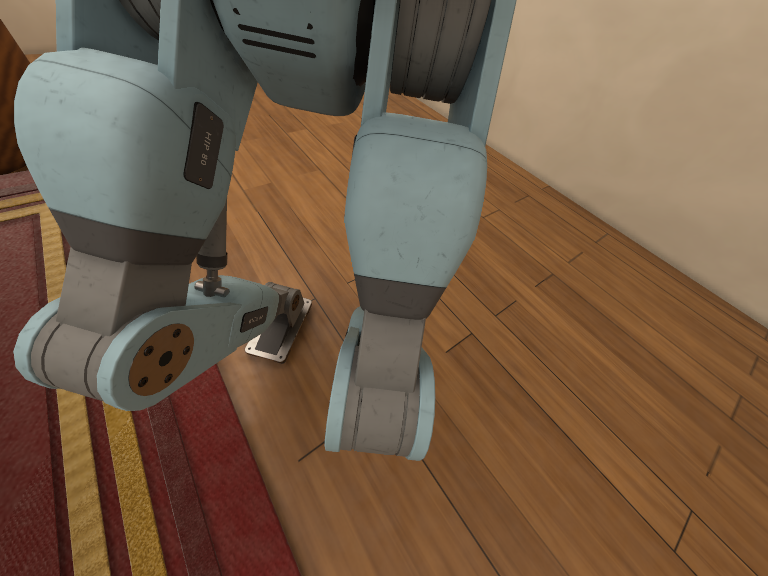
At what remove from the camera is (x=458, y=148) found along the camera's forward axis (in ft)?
0.799

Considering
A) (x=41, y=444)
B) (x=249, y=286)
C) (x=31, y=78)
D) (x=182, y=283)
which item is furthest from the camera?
(x=41, y=444)

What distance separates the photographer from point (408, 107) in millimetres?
1975

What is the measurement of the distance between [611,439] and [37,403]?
1.526 m

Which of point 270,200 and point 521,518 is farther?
point 270,200

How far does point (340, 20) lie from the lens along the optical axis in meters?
0.246

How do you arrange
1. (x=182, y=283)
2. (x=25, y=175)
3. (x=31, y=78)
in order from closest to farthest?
(x=31, y=78) → (x=182, y=283) → (x=25, y=175)

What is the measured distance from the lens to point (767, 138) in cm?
94.3

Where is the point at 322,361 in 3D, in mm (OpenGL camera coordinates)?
(-188, -225, -824)

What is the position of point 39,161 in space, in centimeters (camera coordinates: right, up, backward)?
(-32.0, 11.7, -25.0)

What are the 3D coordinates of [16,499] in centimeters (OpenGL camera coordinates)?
(-75.5, -43.5, -55.3)

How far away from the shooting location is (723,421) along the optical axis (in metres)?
0.869

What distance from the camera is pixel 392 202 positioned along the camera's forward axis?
240mm

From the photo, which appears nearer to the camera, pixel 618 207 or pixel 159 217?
pixel 159 217

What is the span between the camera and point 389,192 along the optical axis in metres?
0.238

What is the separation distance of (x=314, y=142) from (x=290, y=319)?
1.193 metres

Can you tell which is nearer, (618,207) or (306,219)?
(306,219)

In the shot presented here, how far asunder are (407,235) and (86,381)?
0.380 meters

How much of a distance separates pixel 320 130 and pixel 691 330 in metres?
2.040

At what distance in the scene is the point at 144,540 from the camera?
0.541 meters

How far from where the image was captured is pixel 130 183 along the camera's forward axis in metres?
0.255

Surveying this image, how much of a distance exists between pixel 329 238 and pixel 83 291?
86.0cm

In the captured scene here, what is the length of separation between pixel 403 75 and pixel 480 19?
0.085m
